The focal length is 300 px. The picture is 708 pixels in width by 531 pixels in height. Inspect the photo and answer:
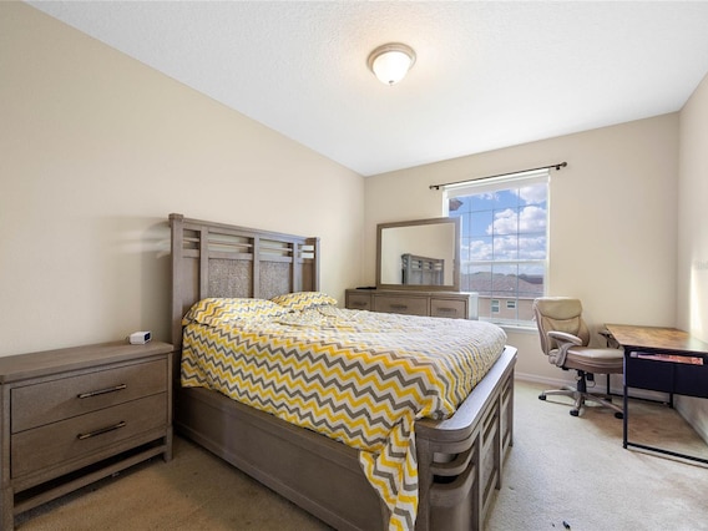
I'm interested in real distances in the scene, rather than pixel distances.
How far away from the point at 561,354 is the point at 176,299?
3.35m

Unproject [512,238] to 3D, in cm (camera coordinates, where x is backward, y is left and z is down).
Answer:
(-390, -197, -33)

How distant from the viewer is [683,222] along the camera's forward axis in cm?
294

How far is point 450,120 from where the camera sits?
10.3 feet

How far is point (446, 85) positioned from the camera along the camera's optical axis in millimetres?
2546

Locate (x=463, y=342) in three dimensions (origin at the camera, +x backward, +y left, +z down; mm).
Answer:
(-1714, -596, 425)

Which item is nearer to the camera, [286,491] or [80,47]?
[286,491]

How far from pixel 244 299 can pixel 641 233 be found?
392 cm

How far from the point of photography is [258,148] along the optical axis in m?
3.11

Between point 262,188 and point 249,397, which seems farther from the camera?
point 262,188

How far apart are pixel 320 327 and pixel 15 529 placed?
1.75 metres

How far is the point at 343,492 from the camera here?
1.36 meters

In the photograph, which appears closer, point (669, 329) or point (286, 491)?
point (286, 491)

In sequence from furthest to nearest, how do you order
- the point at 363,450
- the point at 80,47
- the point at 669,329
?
the point at 669,329 → the point at 80,47 → the point at 363,450

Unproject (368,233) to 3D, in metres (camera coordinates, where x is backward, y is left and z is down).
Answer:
(-4.84, -0.21, -0.50)

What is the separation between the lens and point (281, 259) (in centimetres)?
321

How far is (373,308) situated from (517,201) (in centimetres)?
227

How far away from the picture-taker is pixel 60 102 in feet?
5.98

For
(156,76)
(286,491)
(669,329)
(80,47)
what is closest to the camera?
(286,491)

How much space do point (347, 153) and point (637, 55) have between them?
8.95 feet

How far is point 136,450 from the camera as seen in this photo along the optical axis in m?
1.94

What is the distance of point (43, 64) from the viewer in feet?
5.77

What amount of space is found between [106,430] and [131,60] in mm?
2511
